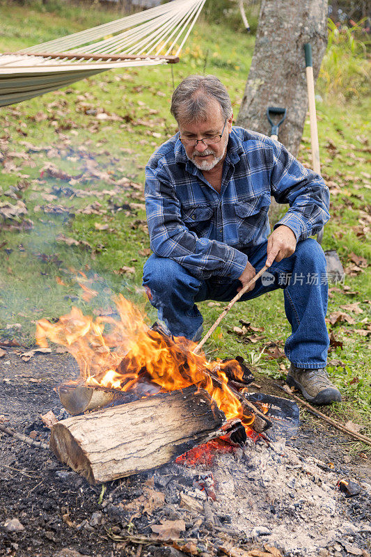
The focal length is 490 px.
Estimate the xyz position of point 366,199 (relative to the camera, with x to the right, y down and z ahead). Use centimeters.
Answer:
(237, -104, 638)

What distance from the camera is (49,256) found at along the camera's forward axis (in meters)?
4.20

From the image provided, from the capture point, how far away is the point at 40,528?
1794 millimetres

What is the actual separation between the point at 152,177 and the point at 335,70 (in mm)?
7842

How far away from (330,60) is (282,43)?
17.6 ft

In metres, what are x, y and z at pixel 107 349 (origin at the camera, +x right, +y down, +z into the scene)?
(-0.43, 0.39, 2.67)

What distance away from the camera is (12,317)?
3.51m

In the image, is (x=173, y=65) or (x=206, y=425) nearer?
(x=206, y=425)

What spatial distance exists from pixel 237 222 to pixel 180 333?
0.75 meters

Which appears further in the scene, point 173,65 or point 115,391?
point 173,65

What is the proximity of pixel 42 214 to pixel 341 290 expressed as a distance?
2.93 metres

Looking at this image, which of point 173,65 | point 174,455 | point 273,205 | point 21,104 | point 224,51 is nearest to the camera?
point 174,455

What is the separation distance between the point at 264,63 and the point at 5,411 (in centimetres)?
384

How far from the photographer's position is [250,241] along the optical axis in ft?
9.89

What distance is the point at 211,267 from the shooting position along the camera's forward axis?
2.74 m

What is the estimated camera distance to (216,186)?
9.63 ft

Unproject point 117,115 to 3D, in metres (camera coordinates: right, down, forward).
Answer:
(-0.98, -2.36, 7.07)

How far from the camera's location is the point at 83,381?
2.44 meters

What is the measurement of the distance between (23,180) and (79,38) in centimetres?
224

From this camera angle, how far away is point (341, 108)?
9.44 m

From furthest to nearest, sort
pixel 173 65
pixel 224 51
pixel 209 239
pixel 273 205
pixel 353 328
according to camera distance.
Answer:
pixel 224 51
pixel 173 65
pixel 273 205
pixel 353 328
pixel 209 239

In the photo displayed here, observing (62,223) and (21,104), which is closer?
(62,223)

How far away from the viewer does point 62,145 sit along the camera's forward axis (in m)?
5.86
